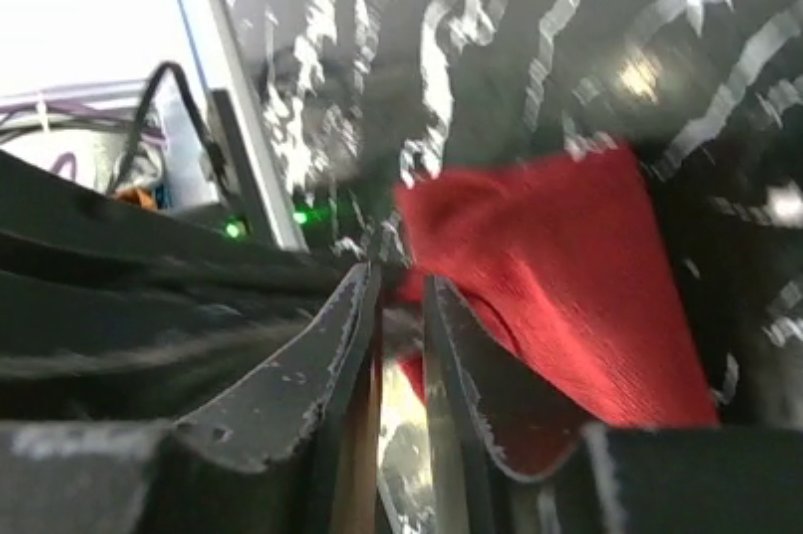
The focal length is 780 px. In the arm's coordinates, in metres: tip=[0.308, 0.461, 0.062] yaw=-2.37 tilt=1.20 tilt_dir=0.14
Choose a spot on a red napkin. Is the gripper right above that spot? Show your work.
Red napkin: pixel (548, 244)
Spot straight below the gripper: (525, 257)
Gap right in the picture ≈ 0.003 m
Gap up in the picture ≈ 0.004 m
Picture right, in the arm's axes = (cos(yaw), sin(yaw)) = (cos(-2.37), sin(-2.37)) = (-0.717, -0.697)
Picture up, in the arm's axes = (-sin(yaw), cos(yaw)) = (0.697, -0.717)
Move = gap right · picture right + gap up · picture up = 0.003 · (-0.717, -0.697) + 0.004 · (0.697, -0.717) = (0.001, -0.005) m
Target = tip + move = (0.308, 0.461) + (0.001, -0.005) = (0.309, 0.456) m
Length of the move = √(0.001² + (-0.005)²) = 0.005 m
Lined up (within 0.02 m)? 0.005 < 0.02, so yes
